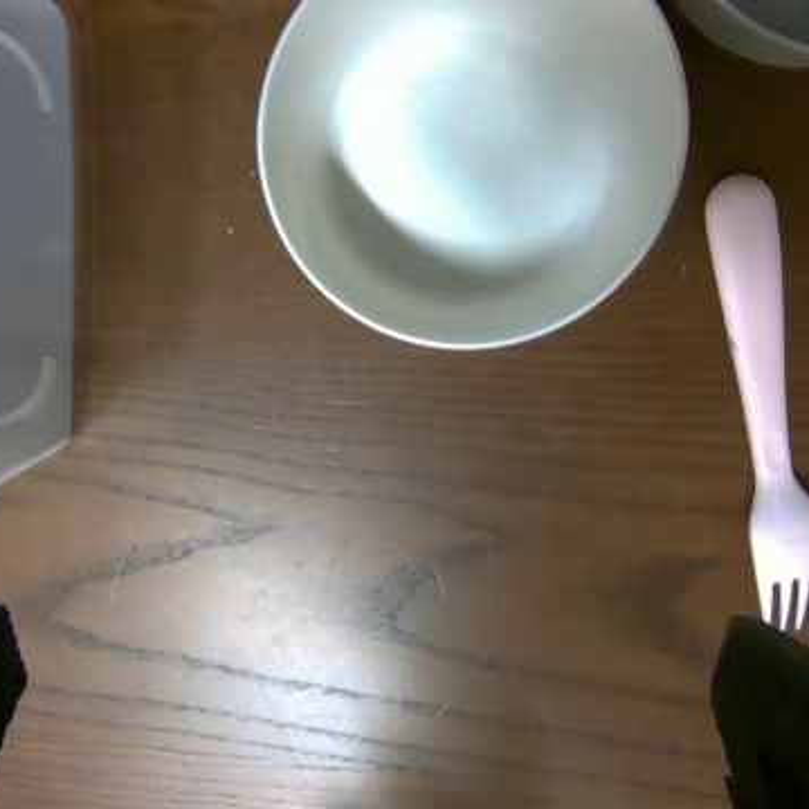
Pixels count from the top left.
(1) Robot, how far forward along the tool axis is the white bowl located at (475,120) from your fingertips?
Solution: 7.4 in
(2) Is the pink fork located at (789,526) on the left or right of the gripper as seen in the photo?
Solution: Right
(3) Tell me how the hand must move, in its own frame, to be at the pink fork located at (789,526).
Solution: Right by 5.8 in, down by 2.8 in and forward by 5.4 in
